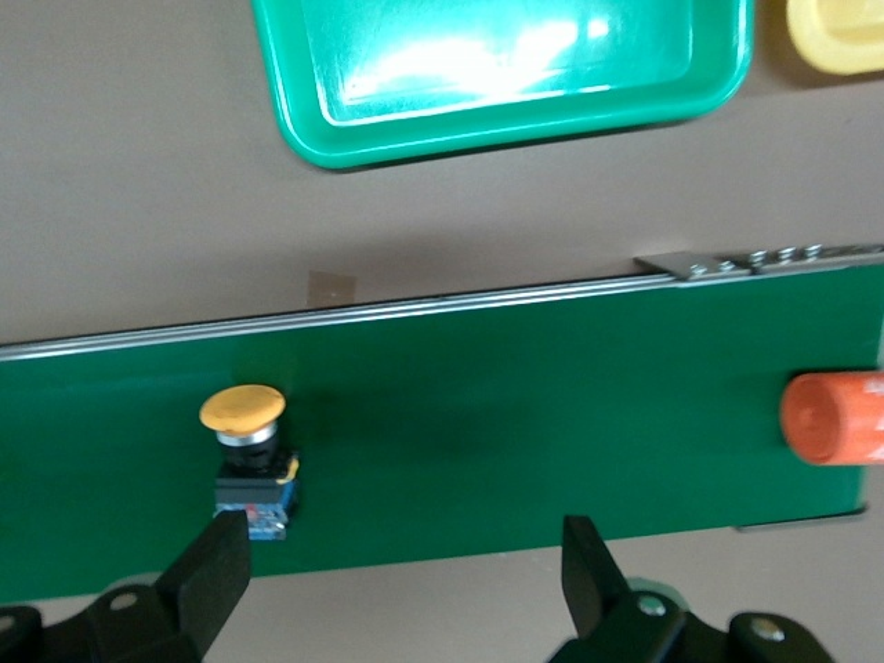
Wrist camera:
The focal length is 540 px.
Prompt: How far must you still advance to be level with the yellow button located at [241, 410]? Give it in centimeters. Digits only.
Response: 9.9

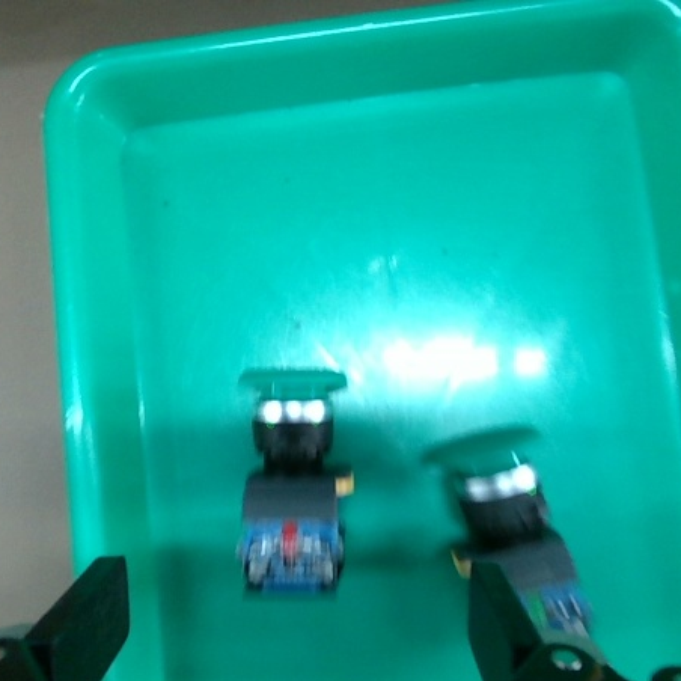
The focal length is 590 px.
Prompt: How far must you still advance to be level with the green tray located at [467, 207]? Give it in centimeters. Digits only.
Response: 8.6

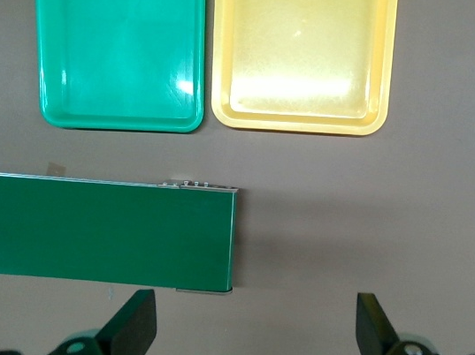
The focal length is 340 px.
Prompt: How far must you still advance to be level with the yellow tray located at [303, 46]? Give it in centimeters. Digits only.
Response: 38.9

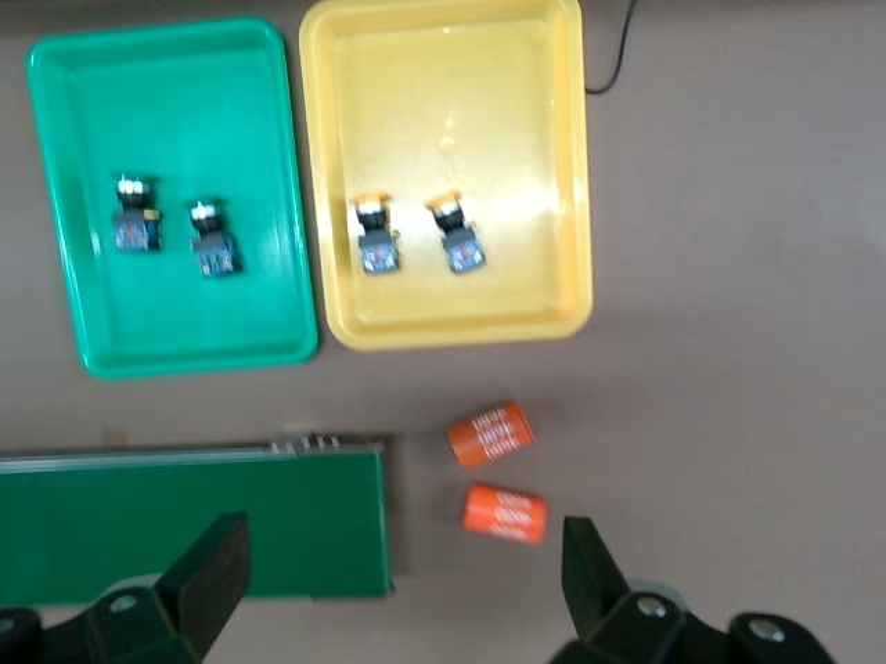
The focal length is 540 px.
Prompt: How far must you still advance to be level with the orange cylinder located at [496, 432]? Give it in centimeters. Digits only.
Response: 37.2

